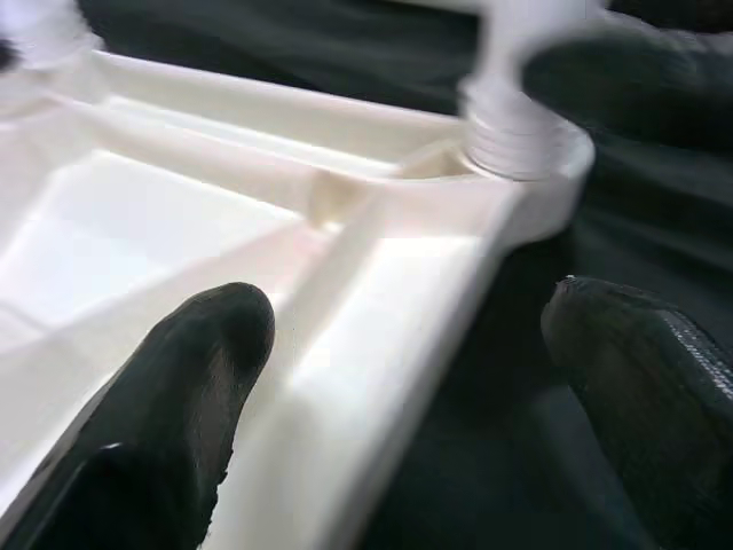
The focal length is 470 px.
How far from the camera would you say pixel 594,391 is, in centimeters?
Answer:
Depth: 8.2 cm.
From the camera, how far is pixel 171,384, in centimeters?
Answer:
6.2 cm or so.
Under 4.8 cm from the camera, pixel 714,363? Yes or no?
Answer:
no
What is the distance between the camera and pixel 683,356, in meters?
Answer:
Approximately 0.064 m.
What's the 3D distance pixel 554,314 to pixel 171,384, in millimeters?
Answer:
I'd say 75 mm.
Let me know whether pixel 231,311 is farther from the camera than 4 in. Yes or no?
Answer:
no
